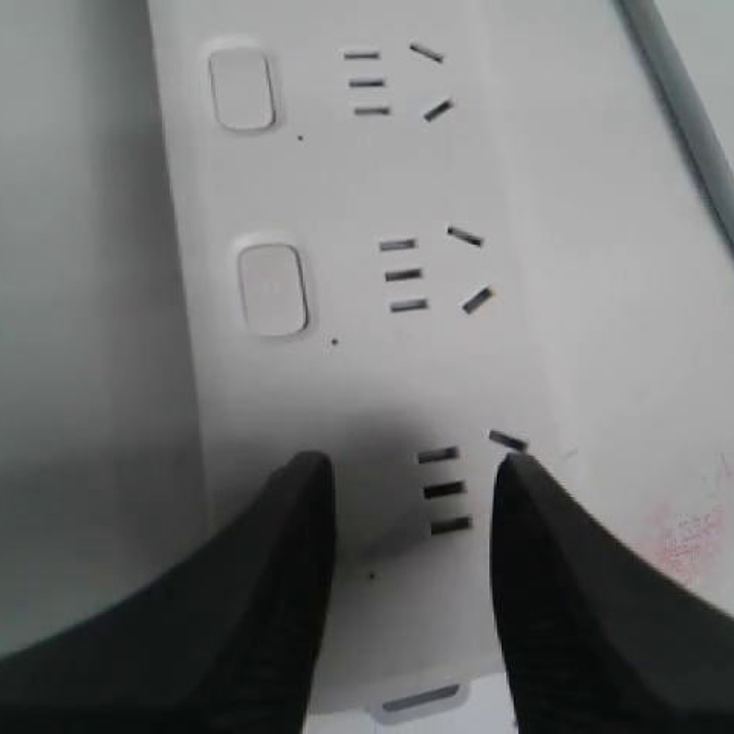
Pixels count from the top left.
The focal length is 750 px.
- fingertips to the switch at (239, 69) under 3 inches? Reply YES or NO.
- NO
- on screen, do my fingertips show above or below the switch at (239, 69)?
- below
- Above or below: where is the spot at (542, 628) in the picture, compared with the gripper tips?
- below
